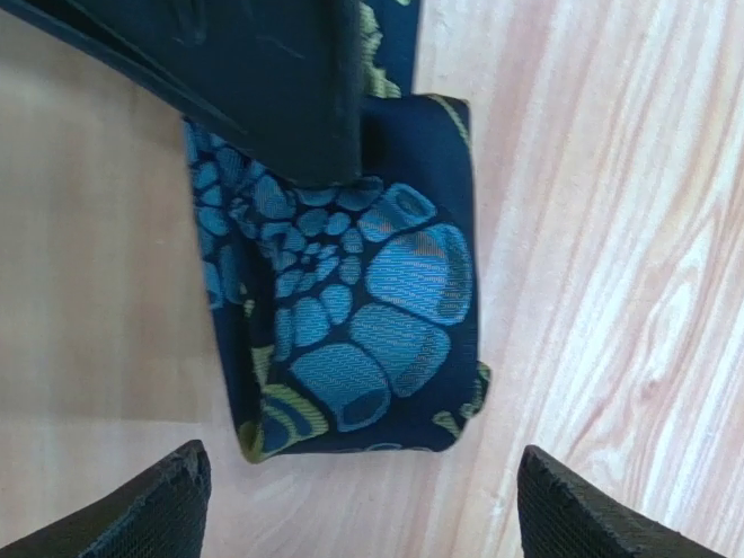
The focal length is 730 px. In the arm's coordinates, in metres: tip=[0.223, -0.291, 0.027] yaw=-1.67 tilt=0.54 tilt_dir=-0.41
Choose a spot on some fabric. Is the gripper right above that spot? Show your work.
Fabric: pixel (342, 291)
Where the gripper would land: (345, 422)
Gap right in the picture ≈ -0.005 m
Gap up in the picture ≈ 0.039 m
Picture right, in the arm's axes = (cos(yaw), sin(yaw)) = (cos(-1.67), sin(-1.67)) = (-0.099, -0.995)
Picture up, in the arm's axes = (-sin(yaw), cos(yaw)) = (0.995, -0.099)
Move = gap right * picture right + gap up * picture up = -0.005 * (-0.099, -0.995) + 0.039 * (0.995, -0.099) = (0.039, 0.001) m
Target = tip + move = (0.223, -0.291) + (0.039, 0.001) = (0.262, -0.290) m
Distance to move = sqrt(0.039^2 + 0.001^2) = 0.039 m
Lined up (within 0.02 m)? 0.039 >= 0.02, so no
